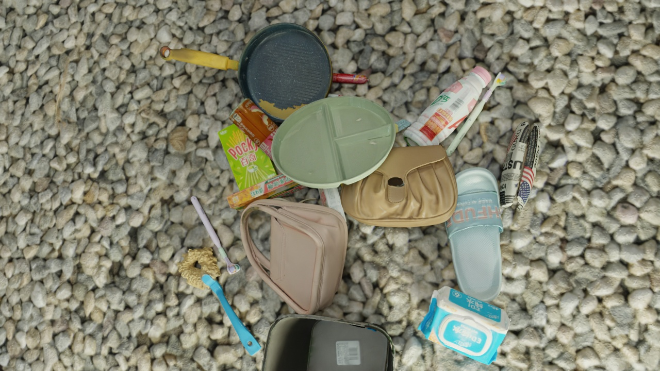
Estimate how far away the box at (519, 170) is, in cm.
85.6
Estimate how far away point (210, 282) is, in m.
0.91
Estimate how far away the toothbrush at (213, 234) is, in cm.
97.7
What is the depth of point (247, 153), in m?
0.97
